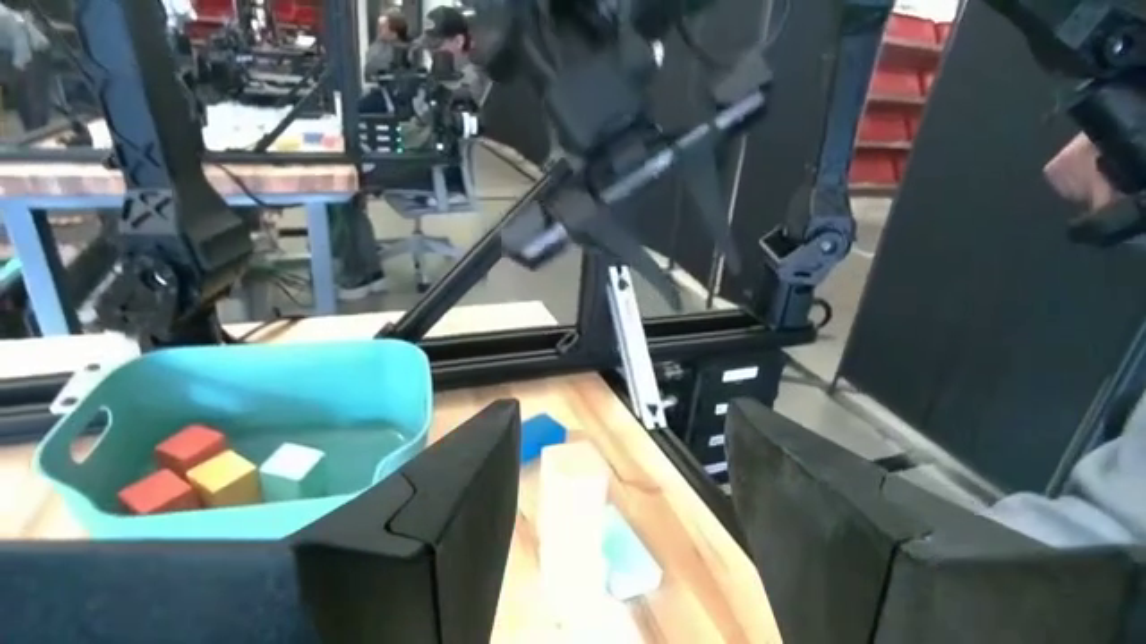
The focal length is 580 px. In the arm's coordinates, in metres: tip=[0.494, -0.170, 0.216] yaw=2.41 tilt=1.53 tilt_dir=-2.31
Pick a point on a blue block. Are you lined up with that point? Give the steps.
Blue block: at (547, 426)
Going straight down, the gripper lands: below the picture
Offset right in the picture: about -0.022 m
Offset up in the picture: about 0.320 m
Picture right, in the arm's axes = (cos(yaw), sin(yaw)) = (cos(2.41), sin(2.41)) = (-0.744, 0.668)
Picture up, in the arm's axes = (-sin(yaw), cos(yaw)) = (-0.668, -0.744)
Move = offset right * picture right + offset up * picture up = -0.022 * (-0.744, 0.668) + 0.320 * (-0.668, -0.744) = (-0.197, -0.253) m
Target = tip + move = (0.494, -0.170) + (-0.197, -0.253) = (0.297, -0.423) m
Distance to move = sqrt((-0.197)^2 + (-0.253)^2) = 0.321 m
Lined up (within 0.02 m)? 0.321 >= 0.02, so no
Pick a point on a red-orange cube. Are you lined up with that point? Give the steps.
Red-orange cube: at (162, 492)
Going straight down, the gripper lands: below the picture
Offset right in the picture: about -0.252 m
Offset up in the picture: about 0.191 m
Picture right, in the arm's axes = (cos(yaw), sin(yaw)) = (cos(2.41), sin(2.41)) = (-0.744, 0.668)
Picture up, in the arm's axes = (-sin(yaw), cos(yaw)) = (-0.668, -0.744)
Move = offset right * picture right + offset up * picture up = -0.252 * (-0.744, 0.668) + 0.191 * (-0.668, -0.744) = (0.060, -0.310) m
Target = tip + move = (0.494, -0.170) + (0.060, -0.310) = (0.554, -0.480) m
Distance to move = sqrt(0.060^2 + (-0.310)^2) = 0.316 m
Lined up (within 0.02 m)? 0.316 >= 0.02, so no
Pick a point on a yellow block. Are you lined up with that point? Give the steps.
Yellow block: at (224, 476)
Going straight down, the gripper lands: below the picture
Offset right in the picture: about -0.223 m
Offset up in the picture: about 0.208 m
Picture right, in the arm's axes = (cos(yaw), sin(yaw)) = (cos(2.41), sin(2.41)) = (-0.744, 0.668)
Picture up, in the arm's axes = (-sin(yaw), cos(yaw)) = (-0.668, -0.744)
Move = offset right * picture right + offset up * picture up = -0.223 * (-0.744, 0.668) + 0.208 * (-0.668, -0.744) = (0.027, -0.304) m
Target = tip + move = (0.494, -0.170) + (0.027, -0.304) = (0.521, -0.474) m
Distance to move = sqrt(0.027^2 + (-0.304)^2) = 0.305 m
Lined up (within 0.02 m)? 0.305 >= 0.02, so no
